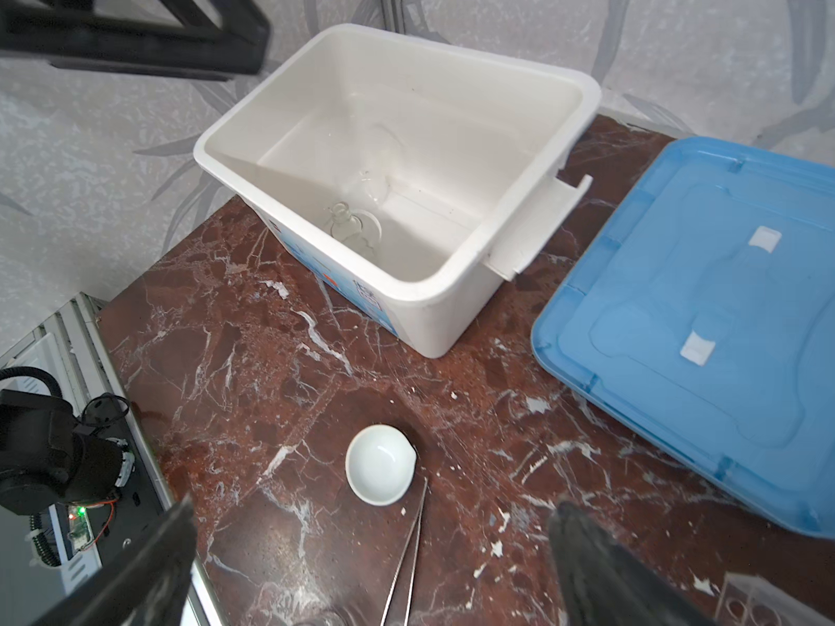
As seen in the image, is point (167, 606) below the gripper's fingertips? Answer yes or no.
Yes.

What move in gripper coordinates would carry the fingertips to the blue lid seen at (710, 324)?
Right 324 mm, down 68 mm, forward 225 mm.

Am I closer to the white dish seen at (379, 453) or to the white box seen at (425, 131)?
The white dish.

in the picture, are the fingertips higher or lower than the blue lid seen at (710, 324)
Lower.

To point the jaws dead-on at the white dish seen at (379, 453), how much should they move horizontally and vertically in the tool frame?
Right 14 mm, down 178 mm.

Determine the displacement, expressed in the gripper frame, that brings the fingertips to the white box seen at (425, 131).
Right 75 mm, up 81 mm, forward 417 mm.

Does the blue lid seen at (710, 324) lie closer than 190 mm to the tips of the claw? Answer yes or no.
No.

